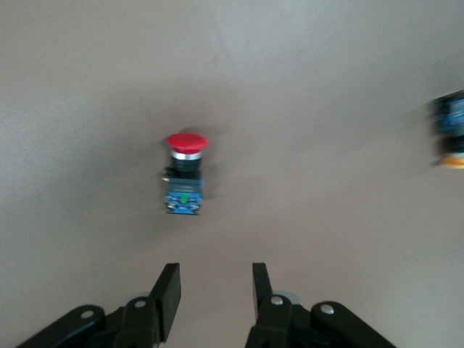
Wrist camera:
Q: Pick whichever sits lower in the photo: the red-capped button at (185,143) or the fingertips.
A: the fingertips
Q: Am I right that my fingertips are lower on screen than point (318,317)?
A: no
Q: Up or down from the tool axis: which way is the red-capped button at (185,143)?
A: up
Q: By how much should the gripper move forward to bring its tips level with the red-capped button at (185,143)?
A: around 10.9 centimeters
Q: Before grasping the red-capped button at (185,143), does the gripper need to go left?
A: yes
